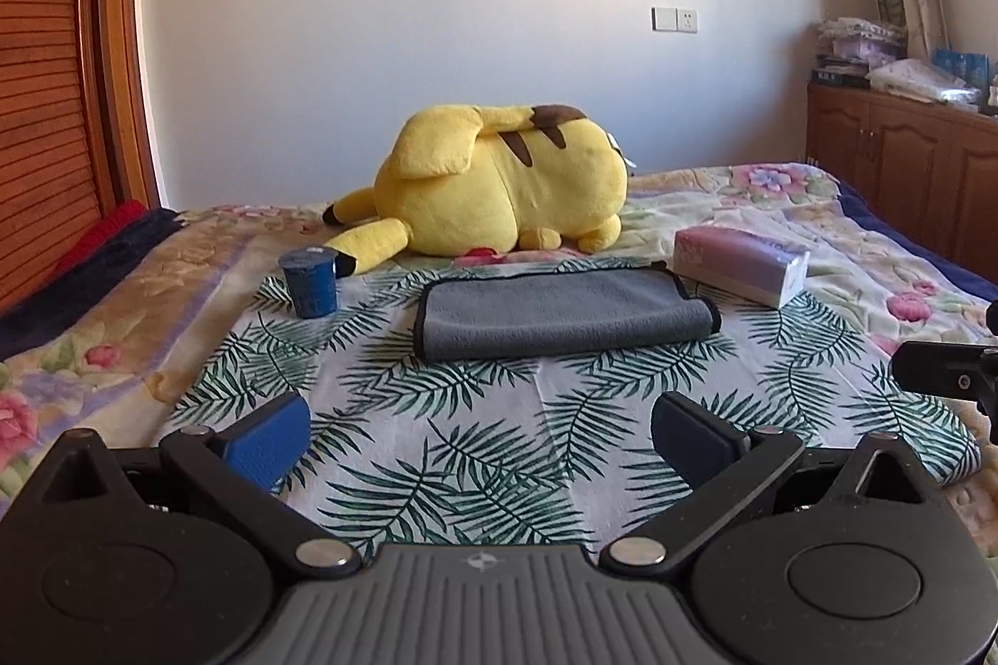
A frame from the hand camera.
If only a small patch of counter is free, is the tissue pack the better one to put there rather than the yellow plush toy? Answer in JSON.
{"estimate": "yes"}
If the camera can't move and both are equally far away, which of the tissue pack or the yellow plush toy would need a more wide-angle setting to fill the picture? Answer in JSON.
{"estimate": "the yellow plush toy"}
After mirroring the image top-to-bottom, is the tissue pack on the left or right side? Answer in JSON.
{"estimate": "right"}
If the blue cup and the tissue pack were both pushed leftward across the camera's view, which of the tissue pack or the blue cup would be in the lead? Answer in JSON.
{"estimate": "the blue cup"}
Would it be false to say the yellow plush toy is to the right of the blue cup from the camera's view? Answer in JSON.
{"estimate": "no"}
